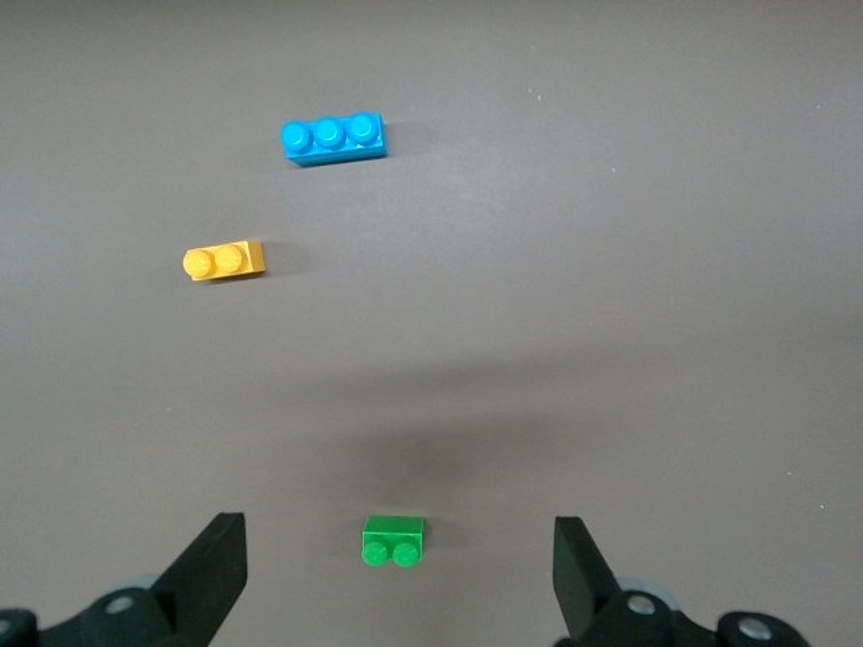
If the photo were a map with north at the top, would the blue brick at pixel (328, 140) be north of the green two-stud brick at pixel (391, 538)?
yes
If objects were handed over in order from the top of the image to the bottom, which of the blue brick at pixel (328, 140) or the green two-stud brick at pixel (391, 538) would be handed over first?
the blue brick
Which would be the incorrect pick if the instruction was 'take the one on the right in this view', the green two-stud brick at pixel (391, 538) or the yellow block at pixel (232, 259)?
the yellow block
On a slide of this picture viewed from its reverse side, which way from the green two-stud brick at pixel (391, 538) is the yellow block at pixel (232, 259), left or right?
right
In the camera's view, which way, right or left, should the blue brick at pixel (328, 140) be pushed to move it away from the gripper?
left
